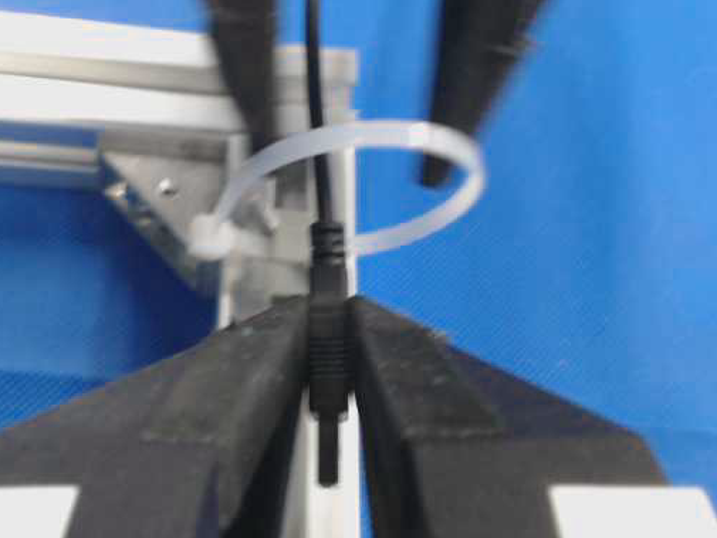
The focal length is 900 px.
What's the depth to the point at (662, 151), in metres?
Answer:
0.270 m.
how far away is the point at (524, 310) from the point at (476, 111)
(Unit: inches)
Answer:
3.5 in.
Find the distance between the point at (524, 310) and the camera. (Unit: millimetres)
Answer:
236 mm.
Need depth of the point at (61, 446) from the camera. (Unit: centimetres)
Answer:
7.4 cm.
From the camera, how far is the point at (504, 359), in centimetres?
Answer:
22.8 cm.
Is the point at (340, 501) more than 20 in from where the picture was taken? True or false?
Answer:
False.
